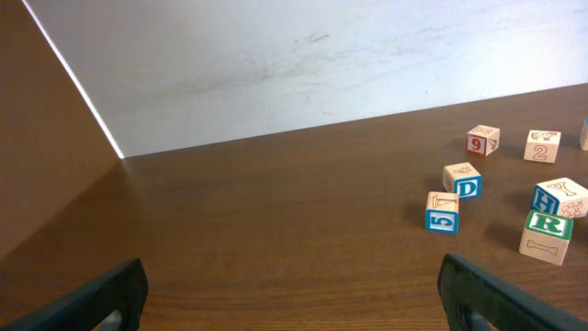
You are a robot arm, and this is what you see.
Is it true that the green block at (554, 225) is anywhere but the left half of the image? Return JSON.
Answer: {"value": "yes"}
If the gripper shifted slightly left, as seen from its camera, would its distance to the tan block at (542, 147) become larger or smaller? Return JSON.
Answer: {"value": "larger"}
